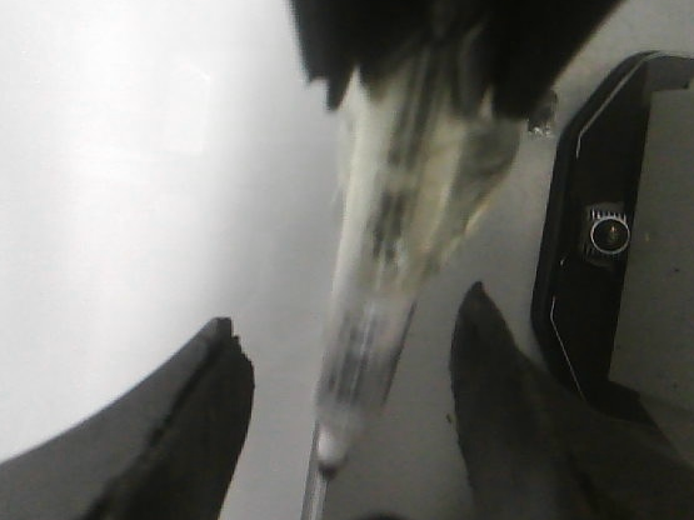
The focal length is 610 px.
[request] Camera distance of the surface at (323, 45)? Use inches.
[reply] Roughly 3.0 in.
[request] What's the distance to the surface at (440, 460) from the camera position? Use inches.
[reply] Roughly 42.4 in.
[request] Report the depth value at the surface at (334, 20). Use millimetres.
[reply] Roughly 70 mm.
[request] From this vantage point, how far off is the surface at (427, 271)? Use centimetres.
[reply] Roughly 10.0 cm.
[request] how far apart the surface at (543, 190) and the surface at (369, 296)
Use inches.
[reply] Roughly 38.2 in.
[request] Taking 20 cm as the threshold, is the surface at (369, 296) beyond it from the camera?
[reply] Nope.
